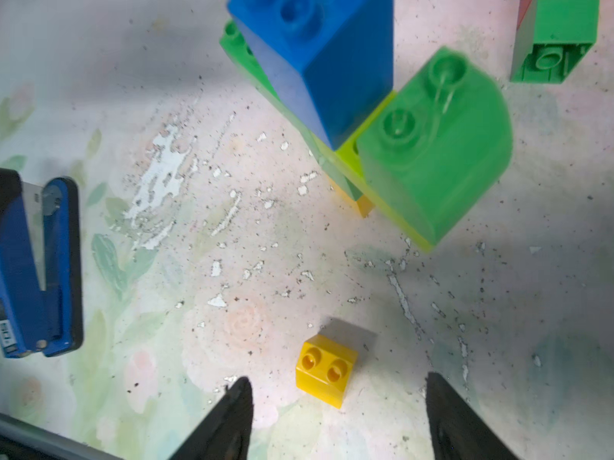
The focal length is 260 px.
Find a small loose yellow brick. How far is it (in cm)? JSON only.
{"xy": [327, 369], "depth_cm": 15.0}
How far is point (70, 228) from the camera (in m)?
0.241
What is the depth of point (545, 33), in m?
0.154
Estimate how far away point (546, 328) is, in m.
0.155
